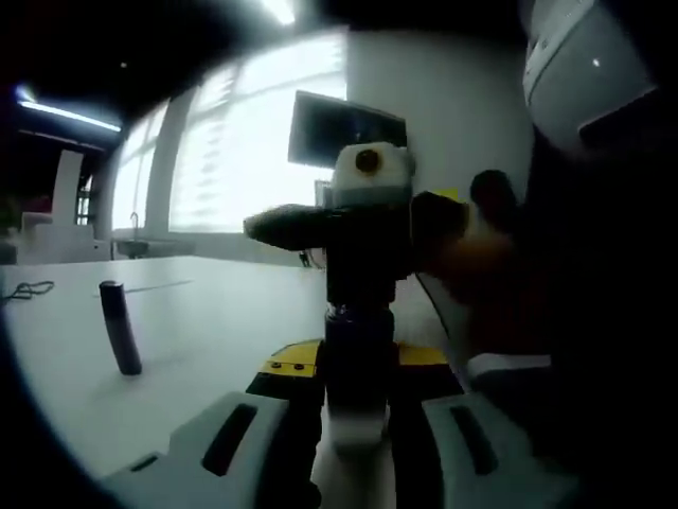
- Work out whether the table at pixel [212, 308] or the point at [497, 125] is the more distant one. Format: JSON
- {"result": "point at [497, 125]"}
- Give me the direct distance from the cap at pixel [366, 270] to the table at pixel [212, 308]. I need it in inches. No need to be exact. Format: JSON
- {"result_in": 14}
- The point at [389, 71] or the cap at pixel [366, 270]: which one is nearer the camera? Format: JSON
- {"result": "cap at pixel [366, 270]"}
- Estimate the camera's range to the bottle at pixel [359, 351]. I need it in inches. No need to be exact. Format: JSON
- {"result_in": 4}
